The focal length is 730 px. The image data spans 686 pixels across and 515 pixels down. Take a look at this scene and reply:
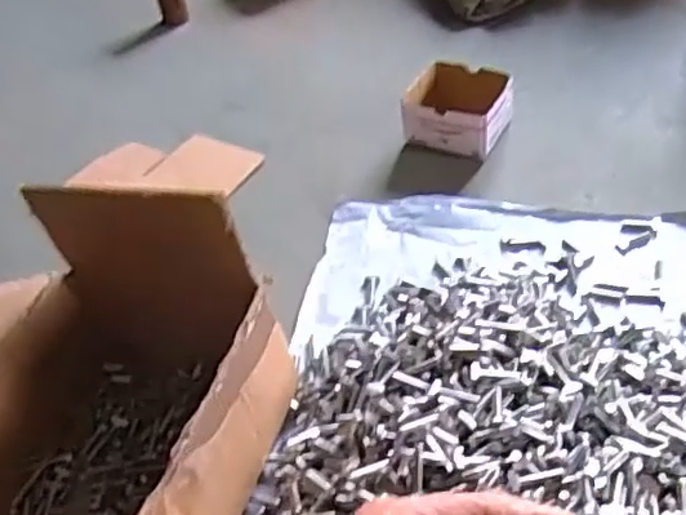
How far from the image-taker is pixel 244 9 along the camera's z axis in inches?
66.92

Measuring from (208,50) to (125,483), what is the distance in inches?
40.50

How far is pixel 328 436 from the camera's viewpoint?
2.647 ft

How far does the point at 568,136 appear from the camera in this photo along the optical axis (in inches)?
47.30

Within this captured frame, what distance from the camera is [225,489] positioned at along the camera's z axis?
2.459 feet

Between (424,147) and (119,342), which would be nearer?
(119,342)

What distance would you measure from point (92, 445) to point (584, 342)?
566 millimetres

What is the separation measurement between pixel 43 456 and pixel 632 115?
1.002 metres

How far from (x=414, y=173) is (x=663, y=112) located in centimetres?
44.9

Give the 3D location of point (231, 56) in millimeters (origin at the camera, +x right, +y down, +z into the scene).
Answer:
(-215, -411, 1566)

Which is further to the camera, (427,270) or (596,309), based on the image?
(427,270)

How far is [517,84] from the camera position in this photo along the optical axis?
4.365 ft

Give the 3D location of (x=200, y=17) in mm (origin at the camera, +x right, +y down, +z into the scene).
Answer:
(-300, -529, 1703)

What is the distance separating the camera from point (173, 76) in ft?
5.127

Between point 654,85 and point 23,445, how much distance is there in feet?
3.662

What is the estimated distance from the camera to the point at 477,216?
107.2cm

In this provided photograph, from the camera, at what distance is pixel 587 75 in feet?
4.367

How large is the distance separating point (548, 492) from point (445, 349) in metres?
0.198

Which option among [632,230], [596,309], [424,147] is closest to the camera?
[596,309]

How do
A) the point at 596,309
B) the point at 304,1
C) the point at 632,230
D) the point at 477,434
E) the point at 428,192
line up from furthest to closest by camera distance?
the point at 304,1 > the point at 428,192 > the point at 632,230 > the point at 596,309 > the point at 477,434

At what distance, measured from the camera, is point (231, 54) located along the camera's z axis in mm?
1572

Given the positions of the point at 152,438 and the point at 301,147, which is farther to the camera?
the point at 301,147

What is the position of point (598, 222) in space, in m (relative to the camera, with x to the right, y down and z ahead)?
(0.380, -0.052, 1.036)
